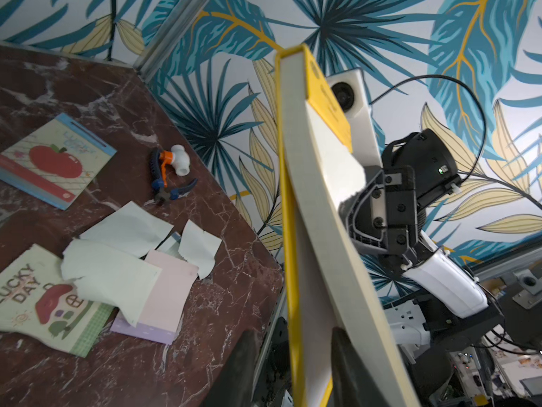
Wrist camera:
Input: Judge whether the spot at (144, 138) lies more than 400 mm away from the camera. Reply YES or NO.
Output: YES.
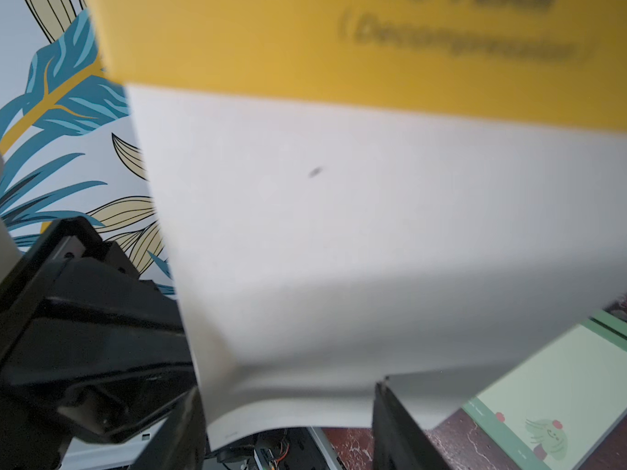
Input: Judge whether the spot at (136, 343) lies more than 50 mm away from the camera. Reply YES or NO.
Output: YES.
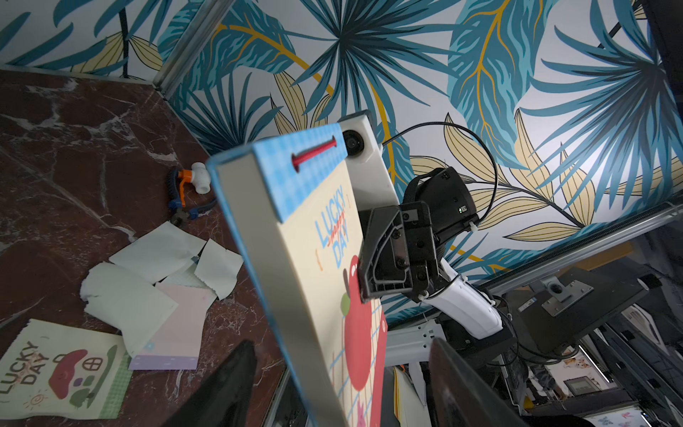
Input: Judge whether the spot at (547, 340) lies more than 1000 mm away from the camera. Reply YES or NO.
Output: NO.
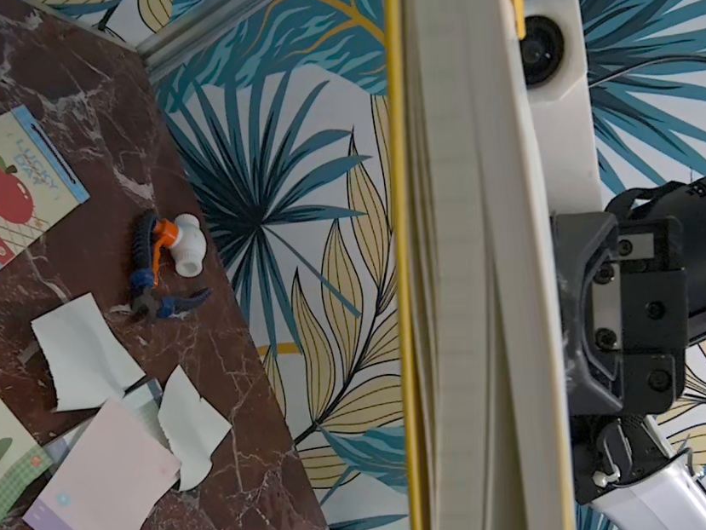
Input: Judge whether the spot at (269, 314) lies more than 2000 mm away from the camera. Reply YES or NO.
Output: NO.
